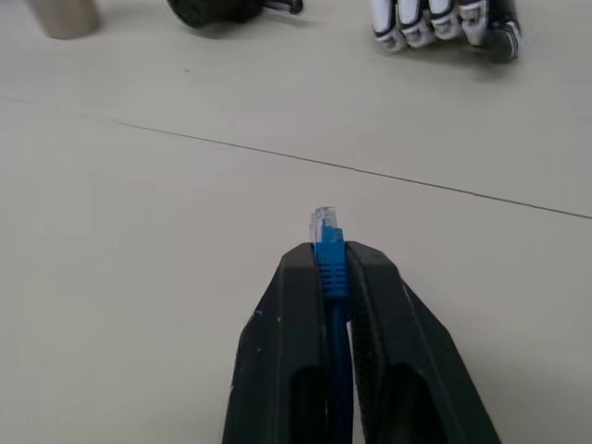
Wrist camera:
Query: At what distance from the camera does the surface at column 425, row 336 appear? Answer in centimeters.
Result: 6.3 centimeters, roughly.
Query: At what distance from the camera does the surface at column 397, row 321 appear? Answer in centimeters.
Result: 6.4 centimeters, roughly.
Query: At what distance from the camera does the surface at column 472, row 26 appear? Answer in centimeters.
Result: 22.1 centimeters, roughly.
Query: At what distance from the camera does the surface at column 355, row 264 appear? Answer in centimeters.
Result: 8.0 centimeters, roughly.
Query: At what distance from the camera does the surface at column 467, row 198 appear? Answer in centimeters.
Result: 17.5 centimeters, roughly.
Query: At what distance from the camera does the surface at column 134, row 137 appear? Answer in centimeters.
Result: 22.1 centimeters, roughly.
